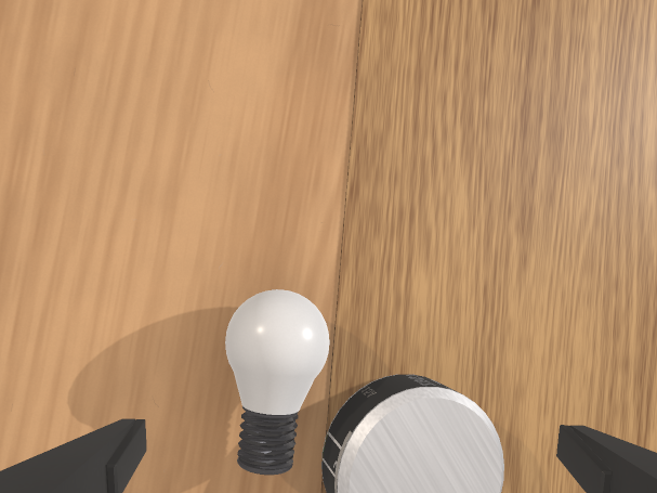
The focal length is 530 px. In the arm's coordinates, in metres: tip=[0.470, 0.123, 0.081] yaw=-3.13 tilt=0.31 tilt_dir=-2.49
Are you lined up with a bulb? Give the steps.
Bulb: at (274, 373)
Going straight down, the gripper lands at: (281, 362)
Offset right in the image ≈ -0.002 m
Offset up in the image ≈ -0.004 m
Image right, in the arm's axes = (cos(yaw), sin(yaw)) = (cos(-3.13), sin(-3.13)) = (-1.000, -0.012)
Image up, in the arm's axes = (-sin(yaw), cos(yaw)) = (0.012, -1.000)
Move = offset right * image right + offset up * image up = -0.002 * (-1.000, -0.012) + (-0.004) * (0.012, -1.000) = (0.002, 0.004) m
New position = tip + move = (0.470, 0.123) + (0.002, 0.004) = (0.472, 0.127) m
Length of the move = sqrt(0.002^2 + 0.004^2) = 0.004 m
Lined up (within 0.02 m)? 0.004 < 0.02, so yes
